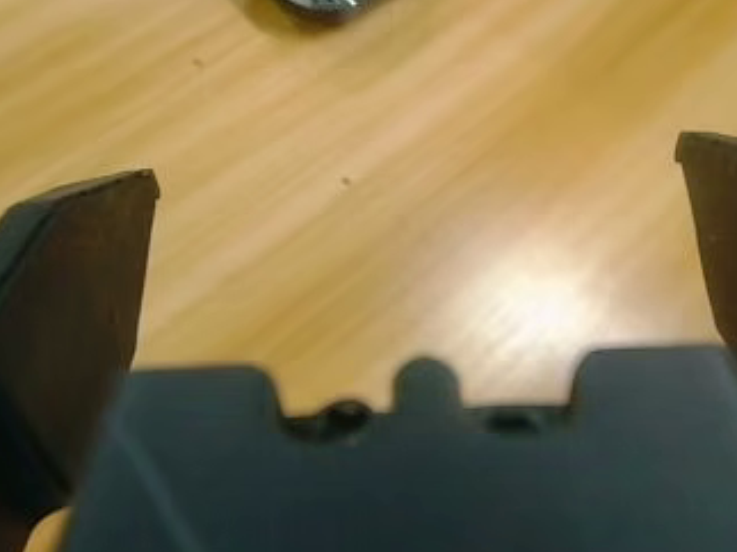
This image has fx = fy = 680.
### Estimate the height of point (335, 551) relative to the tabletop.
260 millimetres

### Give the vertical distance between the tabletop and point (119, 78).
0 millimetres

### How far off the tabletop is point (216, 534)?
257 millimetres

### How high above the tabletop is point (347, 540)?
259 millimetres

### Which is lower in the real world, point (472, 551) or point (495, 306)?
point (495, 306)

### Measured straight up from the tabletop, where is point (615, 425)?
258 millimetres

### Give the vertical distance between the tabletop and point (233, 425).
252 millimetres

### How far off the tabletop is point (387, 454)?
256 millimetres

